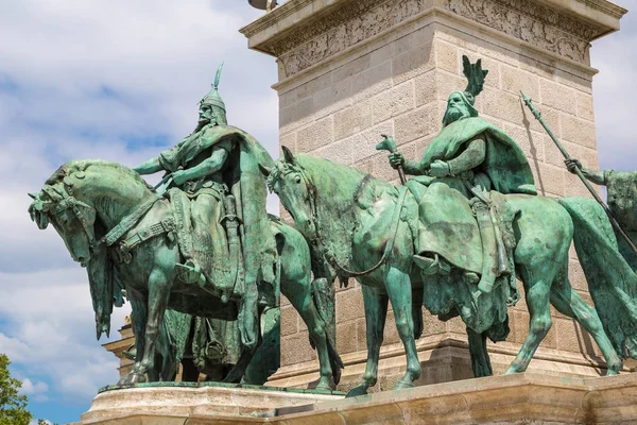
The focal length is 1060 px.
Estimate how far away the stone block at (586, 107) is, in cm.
1358.6
